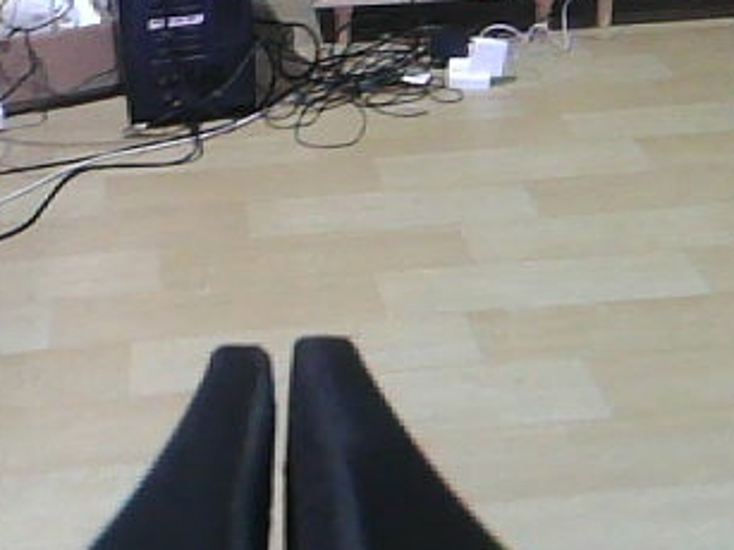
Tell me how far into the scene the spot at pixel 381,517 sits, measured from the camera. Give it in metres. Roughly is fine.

0.09 metres from the camera.

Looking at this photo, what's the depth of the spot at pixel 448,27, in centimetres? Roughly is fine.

Estimated at 248 centimetres.

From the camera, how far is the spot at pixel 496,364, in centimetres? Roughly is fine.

Estimated at 163 centimetres.

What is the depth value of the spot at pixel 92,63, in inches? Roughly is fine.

About 90 inches.

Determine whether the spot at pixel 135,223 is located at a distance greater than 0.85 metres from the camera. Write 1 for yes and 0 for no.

1

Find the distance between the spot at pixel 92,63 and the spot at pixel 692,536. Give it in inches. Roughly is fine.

roughly 57 inches

